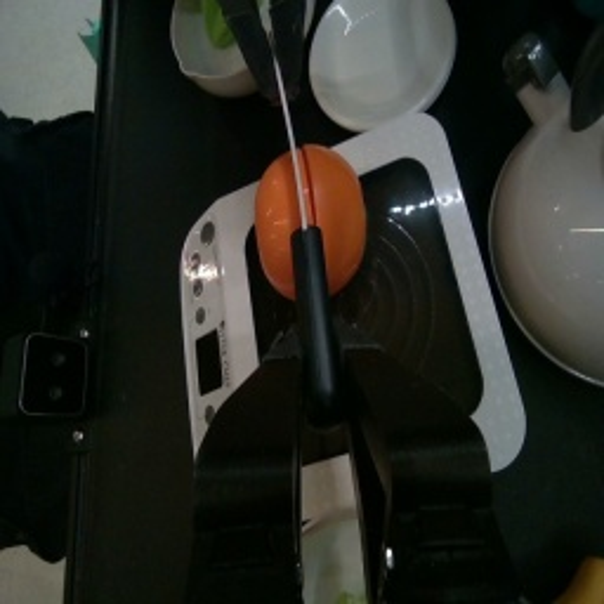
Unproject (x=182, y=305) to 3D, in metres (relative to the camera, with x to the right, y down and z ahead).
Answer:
(-0.079, 0.001, 0.248)

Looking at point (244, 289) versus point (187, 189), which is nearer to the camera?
point (244, 289)

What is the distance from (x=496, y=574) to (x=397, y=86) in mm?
239

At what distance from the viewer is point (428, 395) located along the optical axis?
8.8 cm

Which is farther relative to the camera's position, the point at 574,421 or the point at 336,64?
the point at 336,64

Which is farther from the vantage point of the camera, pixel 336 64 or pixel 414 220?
pixel 336 64

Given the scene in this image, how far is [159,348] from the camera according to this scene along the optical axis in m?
0.276

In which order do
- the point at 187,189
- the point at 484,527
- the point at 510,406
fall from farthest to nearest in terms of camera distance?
the point at 187,189
the point at 510,406
the point at 484,527

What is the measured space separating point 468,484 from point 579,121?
148 millimetres

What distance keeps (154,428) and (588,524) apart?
26.1 cm

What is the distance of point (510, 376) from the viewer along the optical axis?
0.573ft

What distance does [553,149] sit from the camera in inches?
6.60

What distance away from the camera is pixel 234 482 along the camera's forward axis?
0.071 metres

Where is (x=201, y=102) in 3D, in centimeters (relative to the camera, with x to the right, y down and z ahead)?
(-8.5, -12.9, 31.6)

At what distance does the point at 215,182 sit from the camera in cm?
29.1

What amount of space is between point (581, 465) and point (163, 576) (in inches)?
9.81

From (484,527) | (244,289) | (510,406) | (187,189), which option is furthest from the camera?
(187,189)

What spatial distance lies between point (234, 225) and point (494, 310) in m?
0.154

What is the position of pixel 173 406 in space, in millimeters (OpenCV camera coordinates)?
(-90, 55, 262)

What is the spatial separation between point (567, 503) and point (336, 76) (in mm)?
241

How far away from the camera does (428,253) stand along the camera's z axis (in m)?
0.199

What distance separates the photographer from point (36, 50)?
163.9cm

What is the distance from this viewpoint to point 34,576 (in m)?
1.077
